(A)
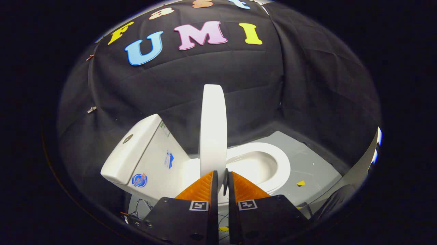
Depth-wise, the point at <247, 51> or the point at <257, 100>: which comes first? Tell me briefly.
Pretty sure it's the point at <247, 51>.

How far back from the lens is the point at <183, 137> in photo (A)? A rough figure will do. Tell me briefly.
Roughly 1012mm.

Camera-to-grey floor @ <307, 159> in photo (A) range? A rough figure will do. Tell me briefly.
The depth is 738mm.

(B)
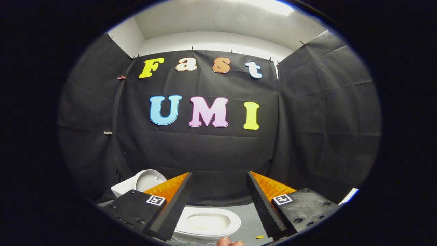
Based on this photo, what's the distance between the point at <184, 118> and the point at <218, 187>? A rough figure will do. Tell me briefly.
866mm or so.

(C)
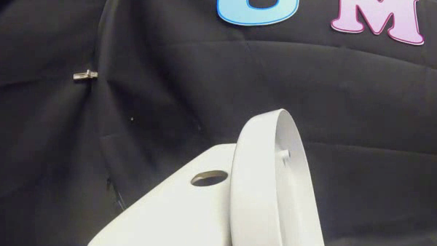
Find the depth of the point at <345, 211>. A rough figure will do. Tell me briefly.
Somewhere near 822mm.

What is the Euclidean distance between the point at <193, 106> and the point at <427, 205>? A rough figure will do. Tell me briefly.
Roughly 1162mm.

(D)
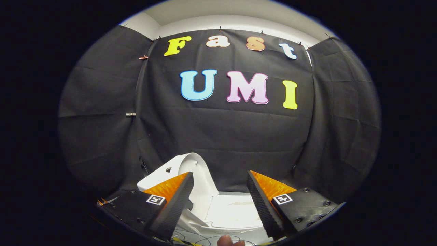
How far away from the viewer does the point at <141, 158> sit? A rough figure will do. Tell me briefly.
Approximately 972mm.

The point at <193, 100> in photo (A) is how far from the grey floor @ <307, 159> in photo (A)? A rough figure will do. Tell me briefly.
My estimate is 1197mm.

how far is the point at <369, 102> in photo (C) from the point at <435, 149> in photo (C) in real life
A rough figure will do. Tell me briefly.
Roughly 376mm.

